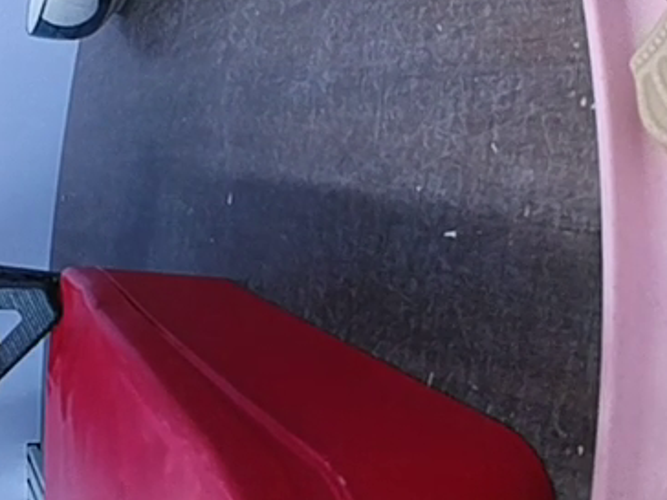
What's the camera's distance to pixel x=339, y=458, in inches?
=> Its depth is about 4.0 in.
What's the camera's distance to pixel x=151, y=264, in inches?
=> Its depth is about 12.5 in.
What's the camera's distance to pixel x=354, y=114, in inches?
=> Its depth is about 7.4 in.
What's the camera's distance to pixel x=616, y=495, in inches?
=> Its depth is about 3.9 in.
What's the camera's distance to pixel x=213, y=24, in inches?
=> Its depth is about 11.0 in.
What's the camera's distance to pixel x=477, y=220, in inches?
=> Its depth is about 5.7 in.
